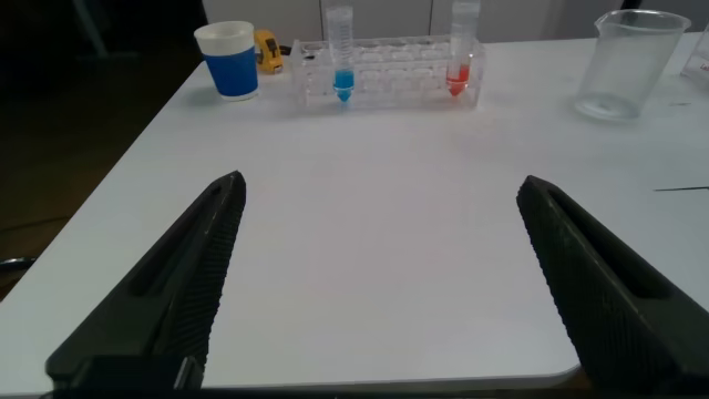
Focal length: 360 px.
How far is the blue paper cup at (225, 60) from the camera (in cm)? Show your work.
True span ≈ 10.6 cm
Edge pixels: (223, 22), (229, 100)
Span in pixels = √((229 − 223)² + (100 − 22)²) = 78 px
Distance from the camera = focal length × true span ÷ span in pixels = 360 × 10.6 ÷ 78 = 48.9 cm
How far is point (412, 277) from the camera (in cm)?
27.2
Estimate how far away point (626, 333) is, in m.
0.070
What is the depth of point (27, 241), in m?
1.377
